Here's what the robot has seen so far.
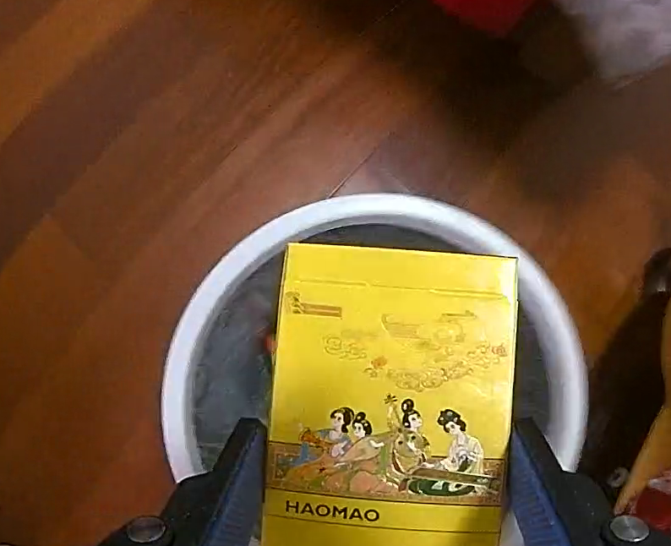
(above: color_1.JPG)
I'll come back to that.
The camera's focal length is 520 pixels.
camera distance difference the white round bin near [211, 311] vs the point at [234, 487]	0.187 metres
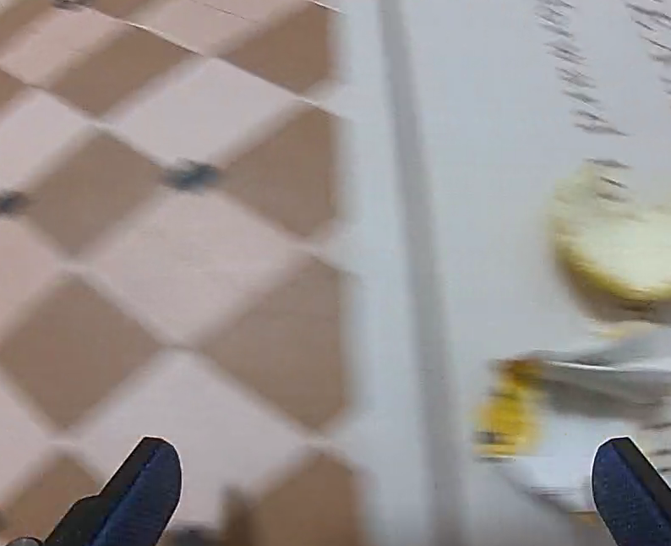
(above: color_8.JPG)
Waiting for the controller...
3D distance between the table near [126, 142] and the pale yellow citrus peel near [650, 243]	0.194 metres
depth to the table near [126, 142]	0.184 metres
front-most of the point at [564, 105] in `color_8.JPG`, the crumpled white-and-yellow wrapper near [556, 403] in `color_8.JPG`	The crumpled white-and-yellow wrapper near [556, 403] in `color_8.JPG`
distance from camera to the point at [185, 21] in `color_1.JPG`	0.596 metres
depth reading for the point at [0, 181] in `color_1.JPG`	0.536 metres
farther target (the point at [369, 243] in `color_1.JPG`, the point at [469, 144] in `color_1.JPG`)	The point at [469, 144] in `color_1.JPG`
